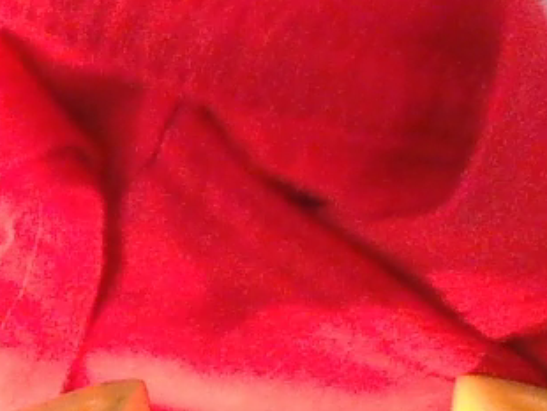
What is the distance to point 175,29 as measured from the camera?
0.09 meters

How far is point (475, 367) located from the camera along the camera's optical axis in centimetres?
8.8

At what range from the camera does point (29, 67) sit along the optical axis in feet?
0.33

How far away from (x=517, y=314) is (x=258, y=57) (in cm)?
4.4

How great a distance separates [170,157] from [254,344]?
0.03m

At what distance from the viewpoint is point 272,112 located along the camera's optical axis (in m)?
0.09

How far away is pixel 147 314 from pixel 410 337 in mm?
40

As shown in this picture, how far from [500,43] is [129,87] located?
5.0cm

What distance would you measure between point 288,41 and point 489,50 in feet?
0.08

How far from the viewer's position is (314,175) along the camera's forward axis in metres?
0.09

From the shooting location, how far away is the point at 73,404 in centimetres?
8.5

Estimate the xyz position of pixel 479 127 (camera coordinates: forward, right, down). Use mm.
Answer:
(78, 24, -9)

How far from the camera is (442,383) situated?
9.1 cm

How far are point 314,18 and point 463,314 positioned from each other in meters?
0.04

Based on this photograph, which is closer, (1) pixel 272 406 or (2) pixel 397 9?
(2) pixel 397 9

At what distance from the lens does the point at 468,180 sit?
0.08 metres

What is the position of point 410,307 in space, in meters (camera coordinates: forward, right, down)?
(0.089, 0.018, 0.013)

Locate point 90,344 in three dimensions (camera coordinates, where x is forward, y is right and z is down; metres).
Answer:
(0.112, -0.029, 0.022)

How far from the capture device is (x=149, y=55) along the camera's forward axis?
0.289 feet

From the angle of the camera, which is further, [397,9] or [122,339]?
[122,339]
